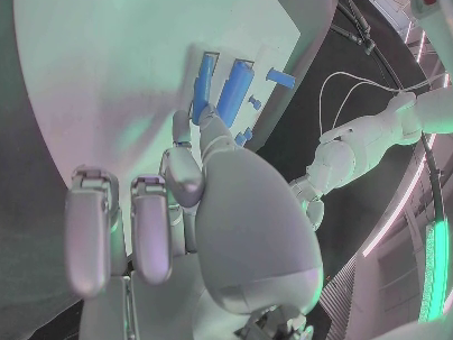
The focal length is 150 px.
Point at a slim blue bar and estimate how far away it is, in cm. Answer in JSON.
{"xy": [236, 89], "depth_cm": 13.8}
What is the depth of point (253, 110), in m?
0.286
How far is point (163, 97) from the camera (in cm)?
11.7
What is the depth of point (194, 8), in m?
0.084
